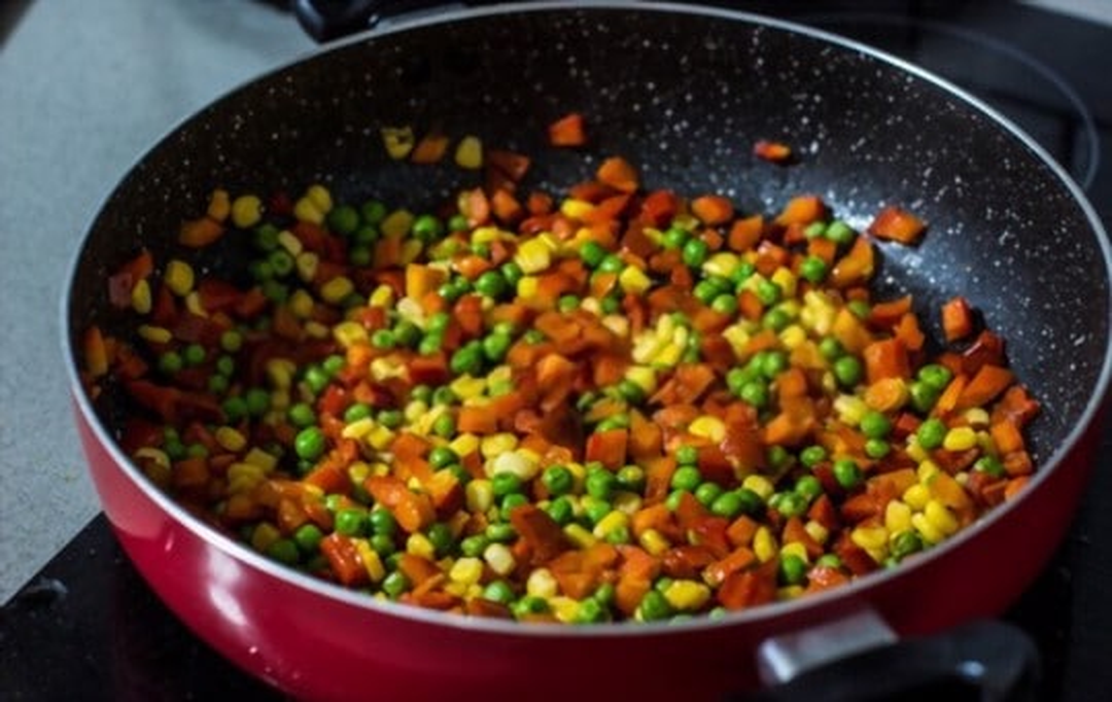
Longest side of the chopped vegetable pile — how long in m? No need to be exact.

Approximately 0.24m

